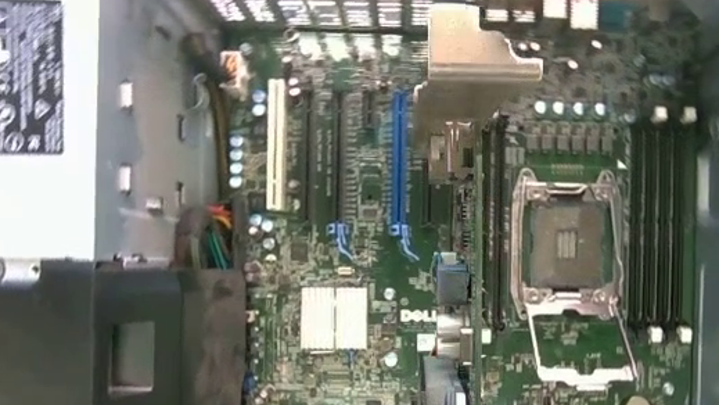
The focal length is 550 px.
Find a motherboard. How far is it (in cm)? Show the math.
Location: (360, 235)
Edges: (247, 236), (693, 229)
Size in the image = sqrt((693 - 247)^2 + (236 - 229)^2) = 446 px
Real size: about 30.6 cm
Depth = focal length * real size / size in the image = 550 * 30.6 / 446 = 37.7 cm
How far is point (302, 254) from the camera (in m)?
0.369
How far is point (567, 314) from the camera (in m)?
0.372
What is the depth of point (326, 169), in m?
0.370
